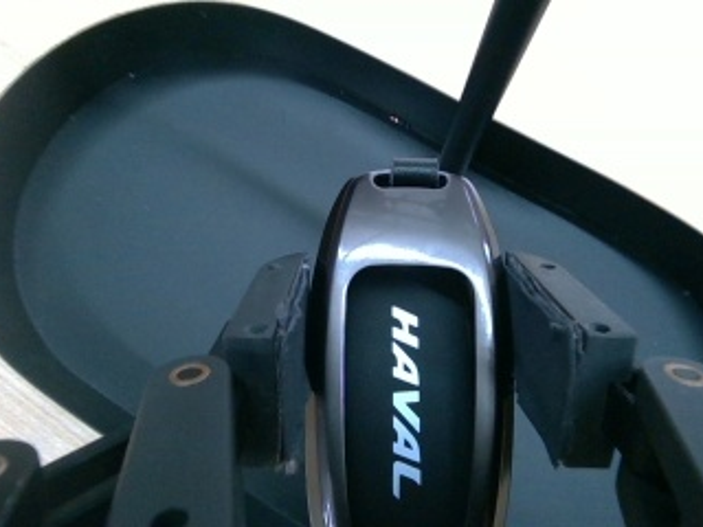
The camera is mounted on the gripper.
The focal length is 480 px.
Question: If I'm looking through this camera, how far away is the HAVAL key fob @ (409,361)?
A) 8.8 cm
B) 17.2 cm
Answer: A) 8.8 cm

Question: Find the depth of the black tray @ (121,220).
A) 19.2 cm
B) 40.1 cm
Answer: A) 19.2 cm

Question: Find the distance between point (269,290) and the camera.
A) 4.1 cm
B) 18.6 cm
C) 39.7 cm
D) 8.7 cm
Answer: D) 8.7 cm

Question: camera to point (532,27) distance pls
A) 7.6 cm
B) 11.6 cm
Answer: B) 11.6 cm

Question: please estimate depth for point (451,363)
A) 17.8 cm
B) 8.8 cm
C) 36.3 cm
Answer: B) 8.8 cm

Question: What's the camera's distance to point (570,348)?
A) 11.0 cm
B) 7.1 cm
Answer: B) 7.1 cm

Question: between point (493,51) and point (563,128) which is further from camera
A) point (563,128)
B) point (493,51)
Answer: A) point (563,128)

